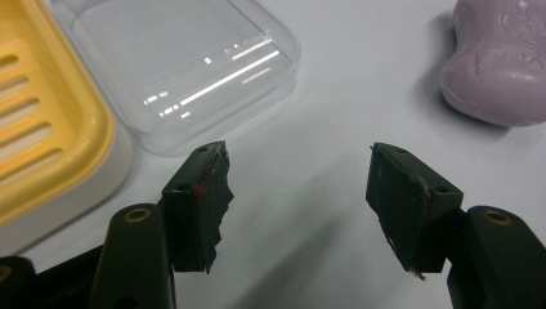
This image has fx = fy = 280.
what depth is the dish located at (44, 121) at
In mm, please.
129 mm.
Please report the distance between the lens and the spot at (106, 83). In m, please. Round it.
0.15 m.
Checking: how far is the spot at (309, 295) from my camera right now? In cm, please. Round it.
11 cm.
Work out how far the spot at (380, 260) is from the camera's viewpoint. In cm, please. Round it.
11 cm.
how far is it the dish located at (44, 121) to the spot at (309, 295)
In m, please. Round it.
0.14 m.
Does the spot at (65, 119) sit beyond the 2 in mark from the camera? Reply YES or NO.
YES.
